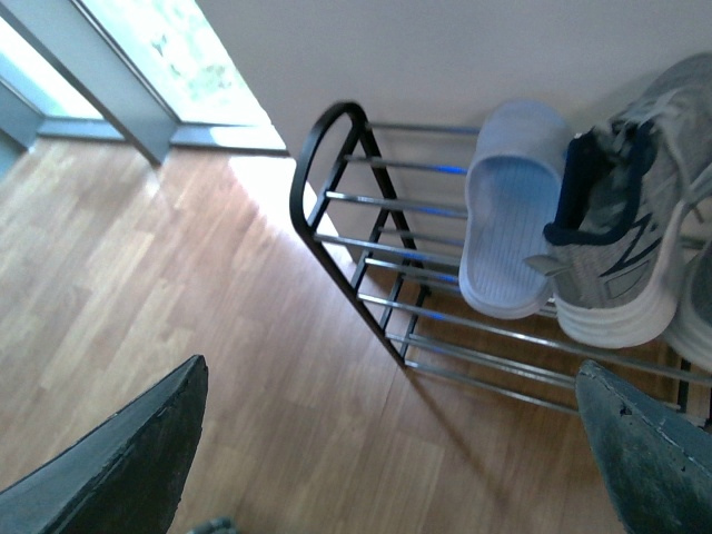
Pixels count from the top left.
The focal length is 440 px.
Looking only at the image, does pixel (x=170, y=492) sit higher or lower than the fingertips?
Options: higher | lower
lower
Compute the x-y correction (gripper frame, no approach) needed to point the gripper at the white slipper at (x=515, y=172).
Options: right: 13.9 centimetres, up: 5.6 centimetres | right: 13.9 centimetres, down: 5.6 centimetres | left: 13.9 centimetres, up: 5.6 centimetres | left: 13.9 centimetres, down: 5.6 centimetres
right: 13.9 centimetres, down: 5.6 centimetres
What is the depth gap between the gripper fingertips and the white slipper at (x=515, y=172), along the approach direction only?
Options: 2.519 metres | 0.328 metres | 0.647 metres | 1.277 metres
0.328 metres
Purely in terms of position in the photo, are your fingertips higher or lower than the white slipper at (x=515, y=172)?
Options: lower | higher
lower
